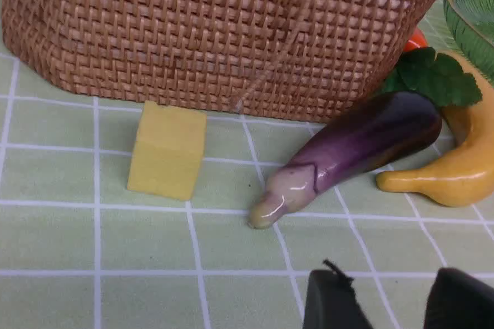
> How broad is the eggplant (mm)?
34 millimetres
